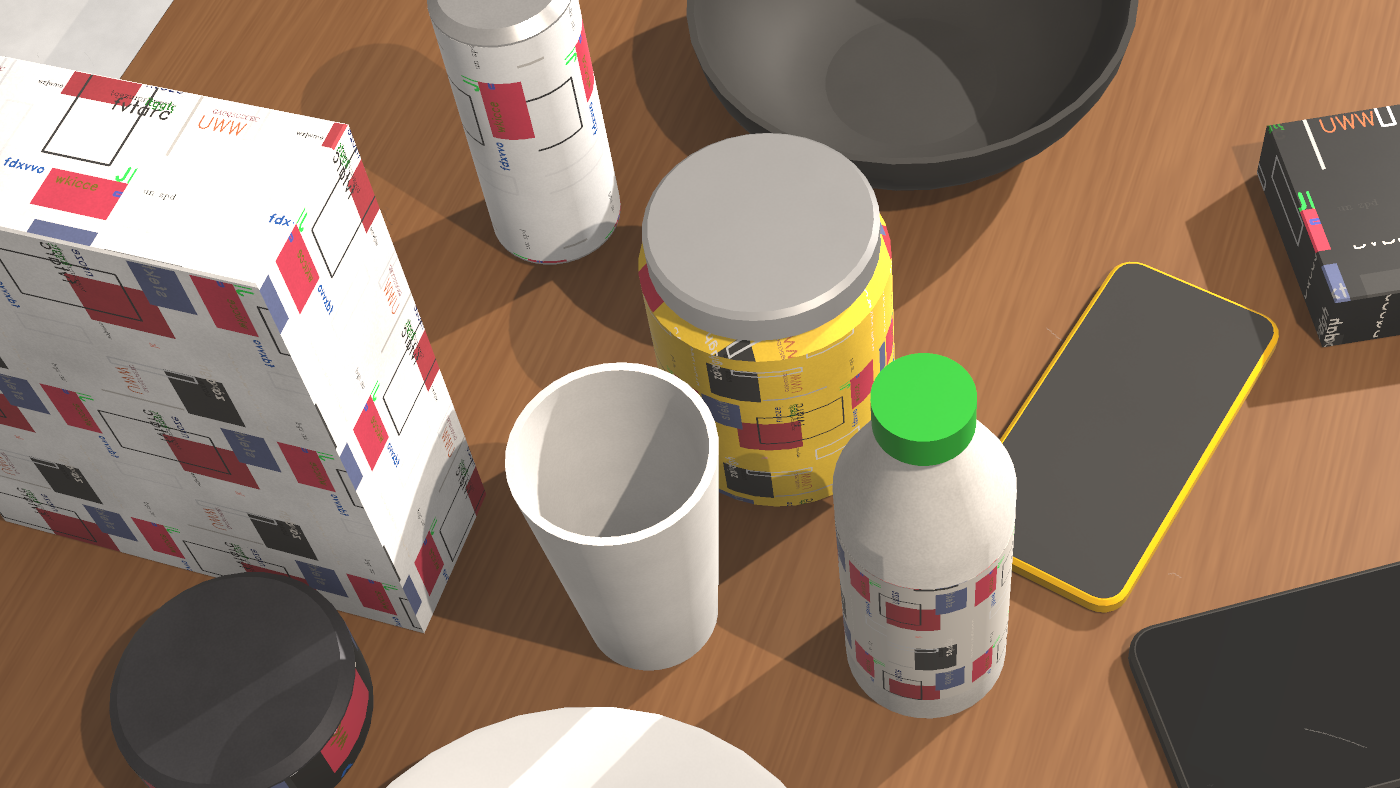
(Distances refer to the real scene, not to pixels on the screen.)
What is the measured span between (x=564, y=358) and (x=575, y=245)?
4.8 cm

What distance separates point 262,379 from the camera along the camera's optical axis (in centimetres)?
57.5

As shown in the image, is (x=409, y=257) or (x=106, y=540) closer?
(x=106, y=540)

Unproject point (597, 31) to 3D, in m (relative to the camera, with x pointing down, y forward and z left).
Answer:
(-0.160, 0.860, 0.045)

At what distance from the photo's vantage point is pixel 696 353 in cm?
64.1

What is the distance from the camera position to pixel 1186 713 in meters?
0.648

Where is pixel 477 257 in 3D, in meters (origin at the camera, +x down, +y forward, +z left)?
(-0.056, 0.796, 0.091)

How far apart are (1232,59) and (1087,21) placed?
6.6 cm

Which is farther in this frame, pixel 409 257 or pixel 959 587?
pixel 409 257

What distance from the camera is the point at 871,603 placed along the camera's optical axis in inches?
23.97

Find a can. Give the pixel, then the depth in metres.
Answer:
(242, 689), 0.658 metres

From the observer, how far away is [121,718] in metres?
0.656

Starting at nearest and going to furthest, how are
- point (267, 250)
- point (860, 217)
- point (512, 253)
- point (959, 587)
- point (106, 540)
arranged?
point (267, 250), point (959, 587), point (860, 217), point (106, 540), point (512, 253)

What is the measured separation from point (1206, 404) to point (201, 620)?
367 mm

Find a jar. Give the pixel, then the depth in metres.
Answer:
[771,305], 0.620 metres

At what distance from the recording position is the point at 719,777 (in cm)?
64.1

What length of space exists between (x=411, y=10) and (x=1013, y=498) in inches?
16.68

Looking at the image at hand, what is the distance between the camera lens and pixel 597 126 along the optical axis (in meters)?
0.745

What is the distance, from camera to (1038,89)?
80.5cm
